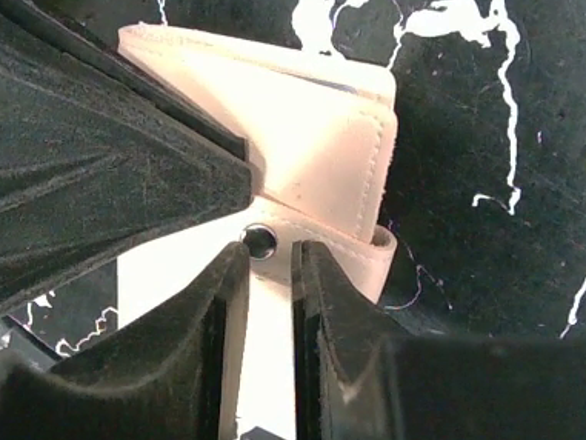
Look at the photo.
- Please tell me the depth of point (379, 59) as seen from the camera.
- 142 millimeters
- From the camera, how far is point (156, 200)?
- 131 millimeters
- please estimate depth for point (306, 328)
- 92 millimeters
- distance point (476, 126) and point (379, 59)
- 28 millimeters
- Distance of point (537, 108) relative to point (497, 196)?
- 23 millimeters
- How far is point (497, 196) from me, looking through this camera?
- 143 millimeters
